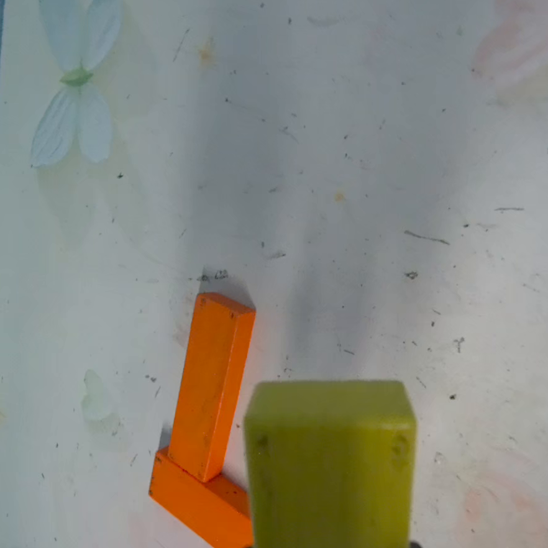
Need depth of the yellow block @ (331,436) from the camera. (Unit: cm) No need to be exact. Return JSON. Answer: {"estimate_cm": 7}
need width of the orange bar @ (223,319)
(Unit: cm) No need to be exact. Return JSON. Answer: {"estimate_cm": 3}
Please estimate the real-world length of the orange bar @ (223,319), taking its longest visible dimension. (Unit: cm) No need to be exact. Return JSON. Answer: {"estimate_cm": 9}
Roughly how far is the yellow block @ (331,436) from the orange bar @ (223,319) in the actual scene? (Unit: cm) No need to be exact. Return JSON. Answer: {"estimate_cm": 15}
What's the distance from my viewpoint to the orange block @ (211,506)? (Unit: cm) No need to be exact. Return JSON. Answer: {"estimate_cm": 22}
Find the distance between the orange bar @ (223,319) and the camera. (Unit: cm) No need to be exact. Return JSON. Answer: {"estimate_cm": 21}
